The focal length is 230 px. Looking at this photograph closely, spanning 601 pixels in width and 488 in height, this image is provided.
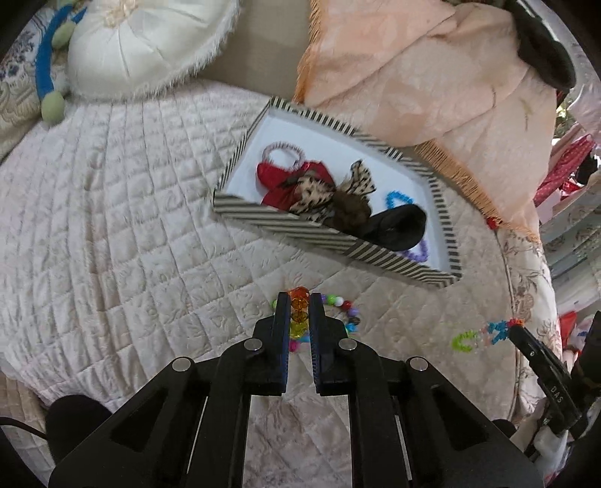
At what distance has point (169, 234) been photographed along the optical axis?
0.653ft

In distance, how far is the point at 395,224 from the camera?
0.245 m

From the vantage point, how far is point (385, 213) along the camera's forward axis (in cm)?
24.7

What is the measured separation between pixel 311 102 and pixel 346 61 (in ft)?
0.376

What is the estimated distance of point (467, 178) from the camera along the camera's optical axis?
0.439 metres

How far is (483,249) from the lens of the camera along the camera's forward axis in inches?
15.92

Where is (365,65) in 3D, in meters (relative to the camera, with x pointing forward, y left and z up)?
(0.309, -0.122, 0.324)

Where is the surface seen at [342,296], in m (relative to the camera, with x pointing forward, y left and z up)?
(0.229, -0.045, -0.051)

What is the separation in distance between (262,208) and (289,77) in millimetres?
364

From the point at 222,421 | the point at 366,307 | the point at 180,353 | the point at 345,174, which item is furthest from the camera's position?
the point at 345,174

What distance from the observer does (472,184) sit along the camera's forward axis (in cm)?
44.8

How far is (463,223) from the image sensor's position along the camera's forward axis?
1.356 feet

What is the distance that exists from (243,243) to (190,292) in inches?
2.80

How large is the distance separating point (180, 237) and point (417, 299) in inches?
11.10

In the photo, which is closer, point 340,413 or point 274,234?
point 340,413

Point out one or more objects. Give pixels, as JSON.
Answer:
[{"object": "amber bead bracelet", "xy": [299, 312]}]

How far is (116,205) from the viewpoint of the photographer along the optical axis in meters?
0.189

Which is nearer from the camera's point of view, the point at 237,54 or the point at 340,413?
the point at 340,413
